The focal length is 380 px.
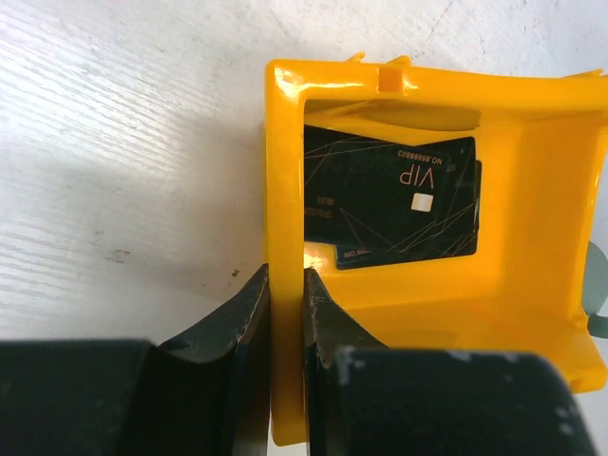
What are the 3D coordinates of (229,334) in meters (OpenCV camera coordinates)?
(-0.016, 0.022, 0.081)

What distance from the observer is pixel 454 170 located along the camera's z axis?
19.8 cm

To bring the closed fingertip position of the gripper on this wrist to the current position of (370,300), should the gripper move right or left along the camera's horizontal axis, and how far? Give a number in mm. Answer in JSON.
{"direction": "right", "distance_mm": 43}

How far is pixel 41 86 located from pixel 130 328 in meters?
0.10

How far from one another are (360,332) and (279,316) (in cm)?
3.8

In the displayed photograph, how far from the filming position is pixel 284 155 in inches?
4.18

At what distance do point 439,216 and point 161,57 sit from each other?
15.4 cm

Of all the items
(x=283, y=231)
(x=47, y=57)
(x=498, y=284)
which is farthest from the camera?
(x=498, y=284)

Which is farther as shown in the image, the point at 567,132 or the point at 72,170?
the point at 567,132

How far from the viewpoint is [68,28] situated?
13.7cm

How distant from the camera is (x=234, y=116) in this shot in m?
0.17

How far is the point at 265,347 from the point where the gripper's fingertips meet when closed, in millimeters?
46

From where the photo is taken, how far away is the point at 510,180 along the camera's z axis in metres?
0.21

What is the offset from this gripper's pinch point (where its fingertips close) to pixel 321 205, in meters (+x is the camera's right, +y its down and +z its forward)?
(0.014, -0.030, 0.028)

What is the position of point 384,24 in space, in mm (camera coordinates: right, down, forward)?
(45, -114, 203)

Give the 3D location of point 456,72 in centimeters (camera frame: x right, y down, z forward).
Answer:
(4.7, -4.9, 11.4)

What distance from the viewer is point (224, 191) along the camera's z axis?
6.88 inches

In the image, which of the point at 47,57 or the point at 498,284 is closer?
the point at 47,57

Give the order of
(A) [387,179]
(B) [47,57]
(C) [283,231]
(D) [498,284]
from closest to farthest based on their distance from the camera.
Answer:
(C) [283,231] → (B) [47,57] → (A) [387,179] → (D) [498,284]

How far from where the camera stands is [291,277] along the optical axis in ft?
0.37

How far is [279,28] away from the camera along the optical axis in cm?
17.5

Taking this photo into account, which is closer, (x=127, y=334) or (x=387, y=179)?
(x=127, y=334)

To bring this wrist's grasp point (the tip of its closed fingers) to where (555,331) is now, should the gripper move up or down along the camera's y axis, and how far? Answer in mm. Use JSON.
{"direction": "down", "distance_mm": 33}

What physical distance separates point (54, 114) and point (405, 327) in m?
0.18

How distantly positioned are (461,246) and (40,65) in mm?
210

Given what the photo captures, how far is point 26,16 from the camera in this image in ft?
0.43

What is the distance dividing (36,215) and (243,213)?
0.08 meters
